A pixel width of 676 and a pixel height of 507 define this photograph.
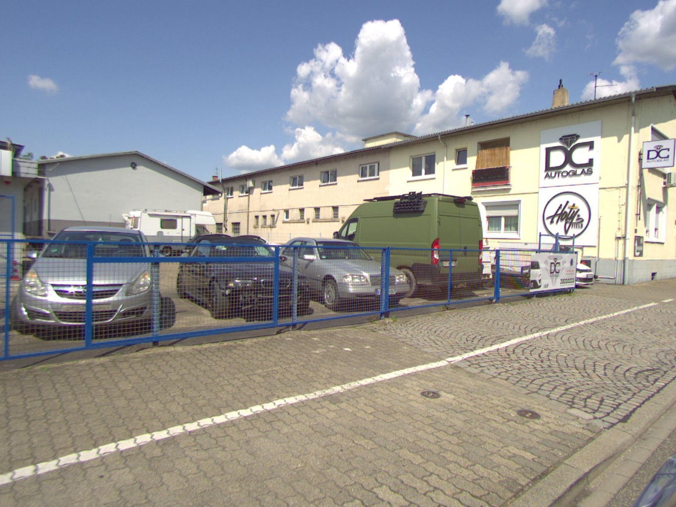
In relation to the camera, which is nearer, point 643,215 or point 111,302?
point 111,302

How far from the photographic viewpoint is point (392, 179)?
26.4 meters

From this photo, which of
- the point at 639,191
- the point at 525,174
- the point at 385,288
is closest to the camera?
the point at 385,288

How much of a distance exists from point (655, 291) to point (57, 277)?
16881 mm

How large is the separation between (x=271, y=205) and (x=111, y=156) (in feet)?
41.7

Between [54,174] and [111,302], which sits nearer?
[111,302]

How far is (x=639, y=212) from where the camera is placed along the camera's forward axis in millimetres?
16622

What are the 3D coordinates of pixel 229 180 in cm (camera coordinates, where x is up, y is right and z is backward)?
(720, -1108, -4359)

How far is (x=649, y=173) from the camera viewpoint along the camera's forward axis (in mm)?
17270

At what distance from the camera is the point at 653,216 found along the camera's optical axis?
729 inches

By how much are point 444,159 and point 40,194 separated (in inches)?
1152

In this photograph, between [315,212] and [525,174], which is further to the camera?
[315,212]

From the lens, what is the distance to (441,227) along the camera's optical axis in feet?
33.4

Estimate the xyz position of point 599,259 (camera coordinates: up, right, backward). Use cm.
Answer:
(-21, 1080, -1752)

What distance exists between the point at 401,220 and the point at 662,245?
15.1m

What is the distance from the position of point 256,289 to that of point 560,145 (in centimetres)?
1689

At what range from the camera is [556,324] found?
765 cm

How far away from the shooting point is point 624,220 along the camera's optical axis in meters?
16.9

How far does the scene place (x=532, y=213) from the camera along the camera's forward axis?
64.8ft

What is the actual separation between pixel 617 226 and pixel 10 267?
19.4 m

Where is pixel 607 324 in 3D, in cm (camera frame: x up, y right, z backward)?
(-127, 504, -797)

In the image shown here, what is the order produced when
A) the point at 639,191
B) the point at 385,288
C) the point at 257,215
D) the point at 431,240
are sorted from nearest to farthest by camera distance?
1. the point at 385,288
2. the point at 431,240
3. the point at 639,191
4. the point at 257,215

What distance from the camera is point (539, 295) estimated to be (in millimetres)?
11881
